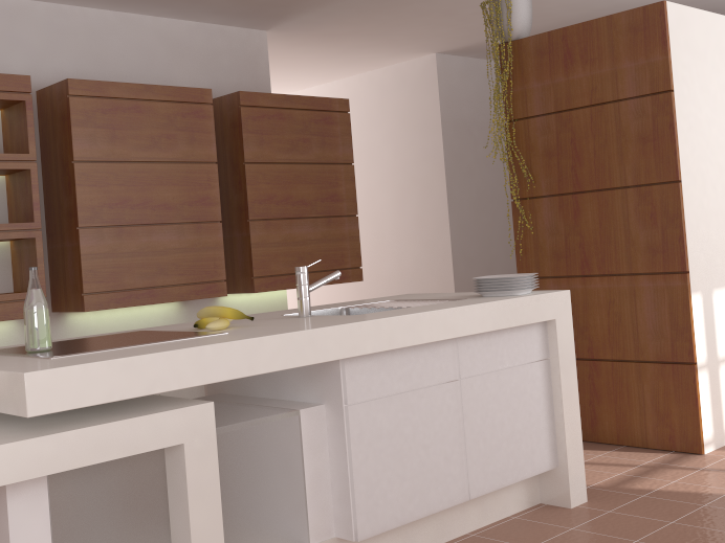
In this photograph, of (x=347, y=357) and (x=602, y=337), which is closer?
(x=347, y=357)

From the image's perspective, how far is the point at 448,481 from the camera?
3.07m

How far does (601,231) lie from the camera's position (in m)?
4.41

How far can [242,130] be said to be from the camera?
17.8ft

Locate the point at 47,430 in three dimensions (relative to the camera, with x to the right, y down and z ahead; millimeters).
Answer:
(-741, 375, 2173)

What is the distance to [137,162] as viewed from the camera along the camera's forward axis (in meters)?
4.95

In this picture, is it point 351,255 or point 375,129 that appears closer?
point 351,255

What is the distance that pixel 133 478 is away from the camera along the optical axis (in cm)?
237

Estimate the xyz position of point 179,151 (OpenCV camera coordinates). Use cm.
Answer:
(-102, -67, 512)

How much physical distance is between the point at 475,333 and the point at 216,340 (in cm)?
101

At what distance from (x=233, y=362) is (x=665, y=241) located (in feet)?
8.06

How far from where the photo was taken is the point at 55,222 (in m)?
4.86

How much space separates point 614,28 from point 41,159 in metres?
3.00

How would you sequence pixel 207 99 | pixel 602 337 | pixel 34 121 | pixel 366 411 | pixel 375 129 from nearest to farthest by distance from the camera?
pixel 366 411 < pixel 602 337 < pixel 34 121 < pixel 207 99 < pixel 375 129

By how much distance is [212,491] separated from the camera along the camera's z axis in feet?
7.94

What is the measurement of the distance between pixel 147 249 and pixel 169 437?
2753 millimetres

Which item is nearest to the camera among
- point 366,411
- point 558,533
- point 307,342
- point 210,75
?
point 307,342

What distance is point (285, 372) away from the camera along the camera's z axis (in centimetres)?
296

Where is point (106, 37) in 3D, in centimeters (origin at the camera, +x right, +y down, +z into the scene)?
(-147, -135, 523)

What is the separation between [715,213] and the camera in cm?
434

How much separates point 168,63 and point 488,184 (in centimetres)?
312

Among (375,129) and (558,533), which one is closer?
(558,533)

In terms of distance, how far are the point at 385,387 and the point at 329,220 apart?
122 inches
